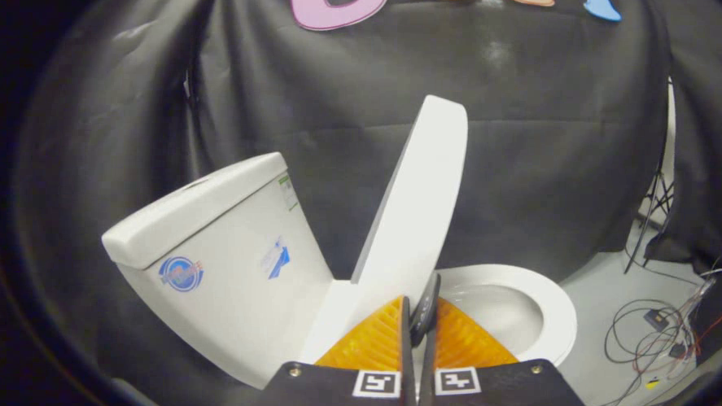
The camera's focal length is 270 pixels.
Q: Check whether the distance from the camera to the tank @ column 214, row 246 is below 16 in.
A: Yes
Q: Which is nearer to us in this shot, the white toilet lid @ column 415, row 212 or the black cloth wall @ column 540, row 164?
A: It looks like the white toilet lid is nearer.
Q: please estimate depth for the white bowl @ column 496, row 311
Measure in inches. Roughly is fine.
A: About 16 in from the camera.
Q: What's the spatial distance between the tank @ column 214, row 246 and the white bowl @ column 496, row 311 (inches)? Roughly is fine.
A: I get 18 in.
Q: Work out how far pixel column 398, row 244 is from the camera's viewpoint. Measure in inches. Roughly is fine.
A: Roughly 5 in.
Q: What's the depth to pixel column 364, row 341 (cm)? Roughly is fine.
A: It's about 10 cm away.
